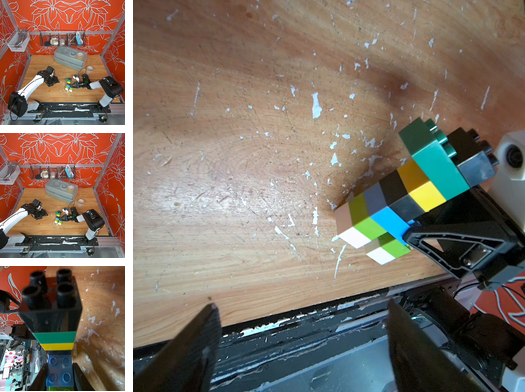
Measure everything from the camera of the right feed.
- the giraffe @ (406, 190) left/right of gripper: right
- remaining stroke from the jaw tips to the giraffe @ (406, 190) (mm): 113
